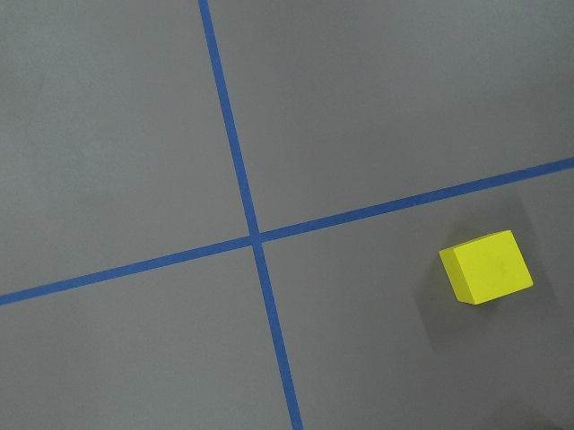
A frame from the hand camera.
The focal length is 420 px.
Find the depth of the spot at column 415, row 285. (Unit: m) Roughly 0.398 metres
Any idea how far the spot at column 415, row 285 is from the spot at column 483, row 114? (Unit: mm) Roughly 181 millimetres
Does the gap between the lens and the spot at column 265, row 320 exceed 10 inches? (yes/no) Yes
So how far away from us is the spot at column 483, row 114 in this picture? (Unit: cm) Roughly 40.9 centimetres
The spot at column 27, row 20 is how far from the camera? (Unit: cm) Roughly 46.6 centimetres
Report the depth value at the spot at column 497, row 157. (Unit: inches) Roughly 15.9 inches
